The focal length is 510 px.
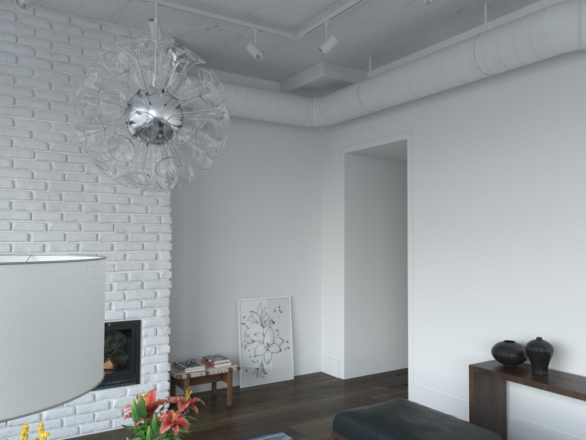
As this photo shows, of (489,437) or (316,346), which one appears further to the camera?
(316,346)

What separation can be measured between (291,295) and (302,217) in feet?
2.87

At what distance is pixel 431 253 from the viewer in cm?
446

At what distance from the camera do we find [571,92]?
3.45 meters

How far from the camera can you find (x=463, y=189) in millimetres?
4186

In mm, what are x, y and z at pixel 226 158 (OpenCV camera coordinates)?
(-686, -627, 5219)

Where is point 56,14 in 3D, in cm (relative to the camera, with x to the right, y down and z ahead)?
(-179, -155, 384)

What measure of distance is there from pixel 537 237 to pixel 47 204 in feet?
11.7

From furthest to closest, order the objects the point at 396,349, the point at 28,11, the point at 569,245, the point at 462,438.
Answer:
1. the point at 396,349
2. the point at 28,11
3. the point at 569,245
4. the point at 462,438

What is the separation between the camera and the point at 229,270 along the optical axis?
5.20m

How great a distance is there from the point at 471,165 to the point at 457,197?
29 centimetres

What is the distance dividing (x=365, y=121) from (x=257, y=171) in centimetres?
124

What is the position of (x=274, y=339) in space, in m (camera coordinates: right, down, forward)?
(-0.19, 1.27, 5.39)

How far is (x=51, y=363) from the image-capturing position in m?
0.70

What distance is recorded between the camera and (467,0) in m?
3.66

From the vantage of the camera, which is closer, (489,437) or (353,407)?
(489,437)

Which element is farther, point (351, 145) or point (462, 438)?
point (351, 145)

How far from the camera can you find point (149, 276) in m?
4.16

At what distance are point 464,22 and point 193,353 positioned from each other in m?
3.82

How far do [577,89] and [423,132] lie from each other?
1375 millimetres

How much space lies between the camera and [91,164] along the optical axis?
3.95m

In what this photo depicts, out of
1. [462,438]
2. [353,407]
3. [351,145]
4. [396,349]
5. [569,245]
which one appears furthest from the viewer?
[396,349]

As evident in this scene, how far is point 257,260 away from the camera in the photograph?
5376mm
